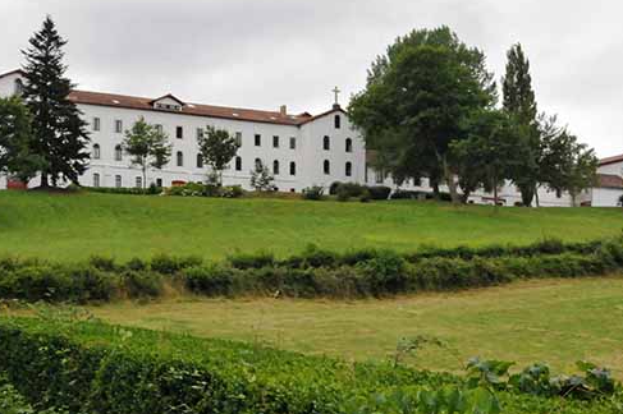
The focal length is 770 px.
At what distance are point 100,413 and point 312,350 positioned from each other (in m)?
11.4

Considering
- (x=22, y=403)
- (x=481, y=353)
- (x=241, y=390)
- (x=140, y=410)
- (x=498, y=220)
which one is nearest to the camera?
(x=241, y=390)

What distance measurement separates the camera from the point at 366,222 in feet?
176

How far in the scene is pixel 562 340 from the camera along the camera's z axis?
2009 centimetres

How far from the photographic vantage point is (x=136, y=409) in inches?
211

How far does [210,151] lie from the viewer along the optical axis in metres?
73.4

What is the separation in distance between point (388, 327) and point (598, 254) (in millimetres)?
18774

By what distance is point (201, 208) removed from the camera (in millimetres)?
54515

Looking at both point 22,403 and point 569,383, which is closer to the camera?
point 569,383

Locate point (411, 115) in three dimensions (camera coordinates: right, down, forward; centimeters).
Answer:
(946, -868, 7293)

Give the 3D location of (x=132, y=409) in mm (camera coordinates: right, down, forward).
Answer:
(-1243, 1406, 5400)

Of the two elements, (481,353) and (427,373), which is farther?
(481,353)

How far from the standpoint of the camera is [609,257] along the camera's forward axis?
3781cm

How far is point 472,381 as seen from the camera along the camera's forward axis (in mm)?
5044

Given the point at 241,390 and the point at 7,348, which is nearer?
the point at 241,390

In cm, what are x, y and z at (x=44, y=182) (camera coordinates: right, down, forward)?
(-2120, -199, 6097)

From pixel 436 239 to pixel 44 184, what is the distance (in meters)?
33.4

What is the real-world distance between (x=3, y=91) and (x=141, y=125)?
14383 millimetres

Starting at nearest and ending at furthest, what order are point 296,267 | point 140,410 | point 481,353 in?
point 140,410
point 481,353
point 296,267

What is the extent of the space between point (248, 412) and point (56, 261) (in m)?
26.3

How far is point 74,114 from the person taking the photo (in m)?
61.4

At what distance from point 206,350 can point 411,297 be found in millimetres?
26568

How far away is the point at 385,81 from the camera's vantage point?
76469 mm
